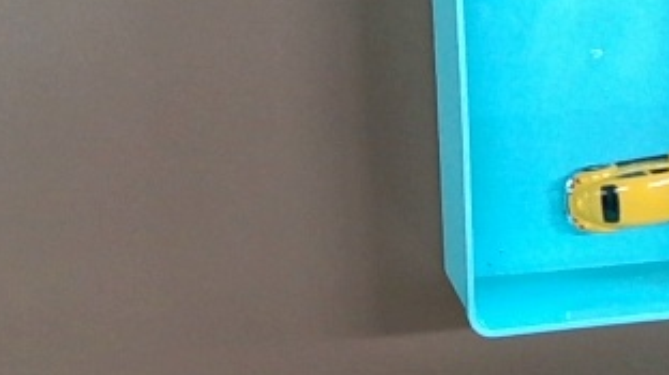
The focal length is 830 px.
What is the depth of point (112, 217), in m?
0.587
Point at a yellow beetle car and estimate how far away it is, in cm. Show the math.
Location: (665, 187)
Edges: (639, 160), (649, 224)
Span in the image = √((649 − 639)² + (224 − 160)²) = 65 px
Physical span ≈ 4.4 cm
Distance from the camera = focal length × physical span ÷ span in the image = 830 × 4.4 ÷ 65 = 56.2 cm
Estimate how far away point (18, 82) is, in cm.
56.9
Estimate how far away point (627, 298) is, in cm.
52.5
